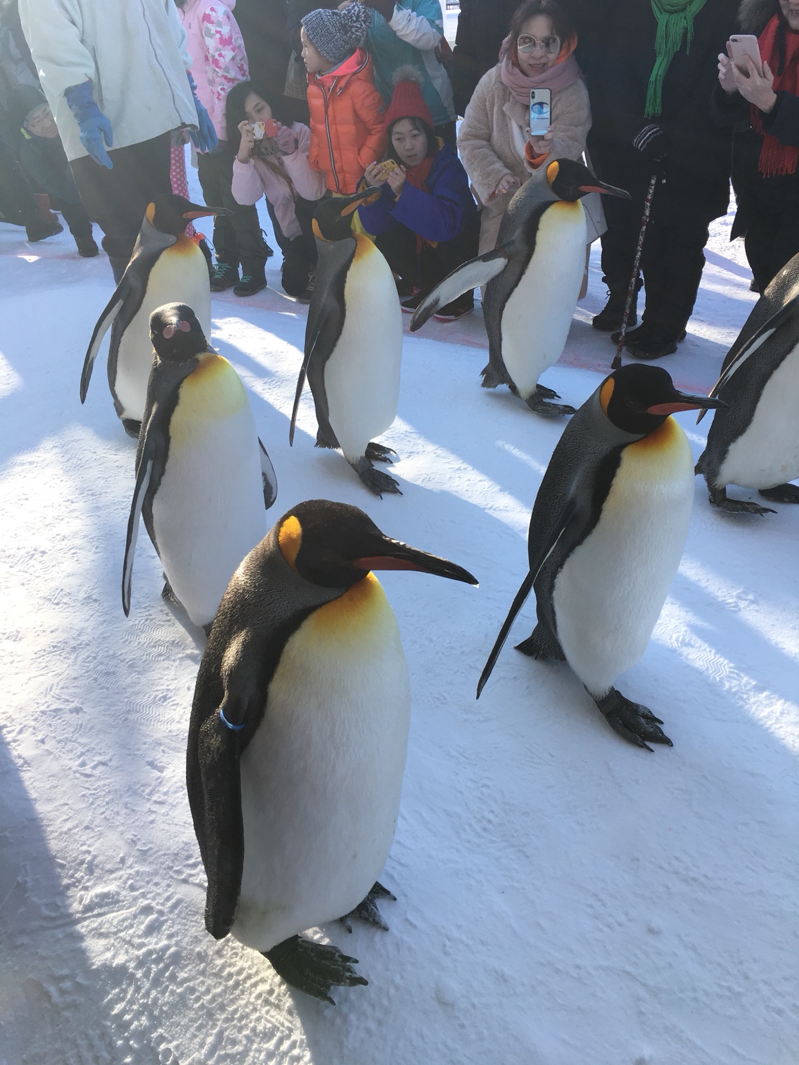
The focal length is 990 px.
### Measure the straight-line distance from the blue glove at (91, 122) to the walking cane at (634, 270). Report lengths in metres. Roughly is fine. Format: JSON
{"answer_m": 1.9}

### I need to know: is the pink scarf at (539, 80) over 2 m from the camera? Format: JSON
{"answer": true}

### how far away is the walking cane from the camera in this shot
Report lengths in metres. Roughly is fine. Format: JSON
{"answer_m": 3.5}

